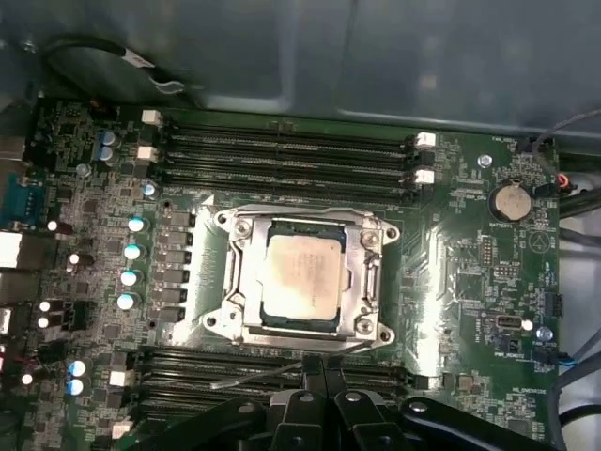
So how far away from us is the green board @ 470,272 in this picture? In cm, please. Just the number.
20.6

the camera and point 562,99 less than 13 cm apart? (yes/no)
No

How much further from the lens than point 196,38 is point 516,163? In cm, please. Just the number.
5.6

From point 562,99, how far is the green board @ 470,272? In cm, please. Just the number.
9.6

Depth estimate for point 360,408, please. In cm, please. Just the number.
10.5

